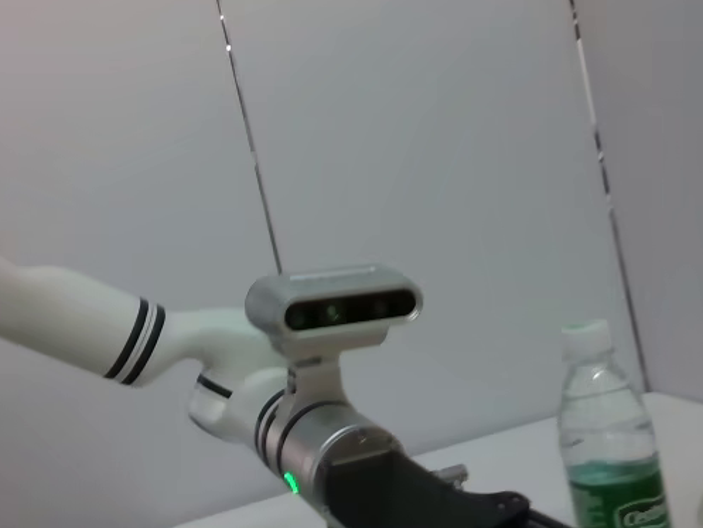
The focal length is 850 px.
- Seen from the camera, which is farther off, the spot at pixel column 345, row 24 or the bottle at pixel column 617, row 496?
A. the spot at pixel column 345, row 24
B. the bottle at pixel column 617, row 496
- A
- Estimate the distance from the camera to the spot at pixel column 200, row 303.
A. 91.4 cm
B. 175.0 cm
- A
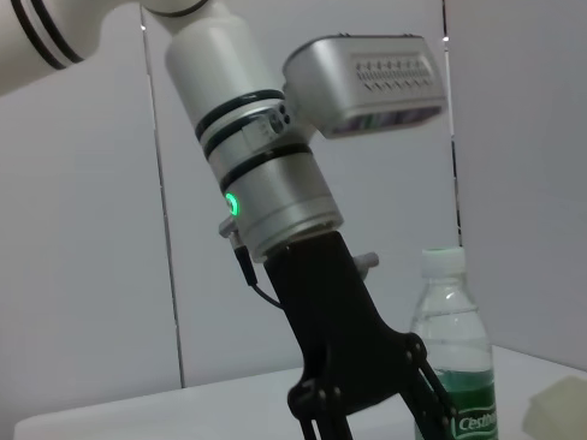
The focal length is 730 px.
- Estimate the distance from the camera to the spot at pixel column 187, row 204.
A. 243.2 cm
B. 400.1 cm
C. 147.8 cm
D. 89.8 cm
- D
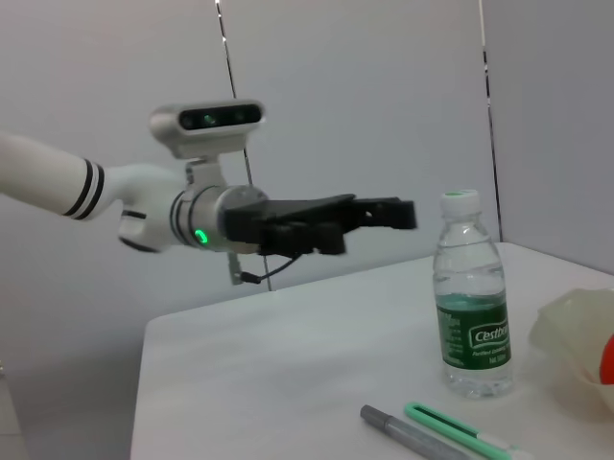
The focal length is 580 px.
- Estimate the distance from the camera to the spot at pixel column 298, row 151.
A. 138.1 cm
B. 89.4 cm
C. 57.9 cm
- B
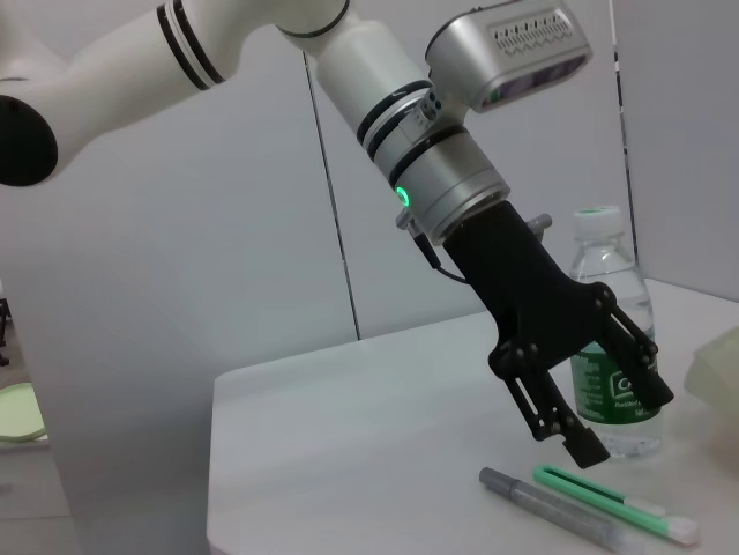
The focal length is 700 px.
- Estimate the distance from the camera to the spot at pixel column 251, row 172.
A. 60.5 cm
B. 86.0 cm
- B
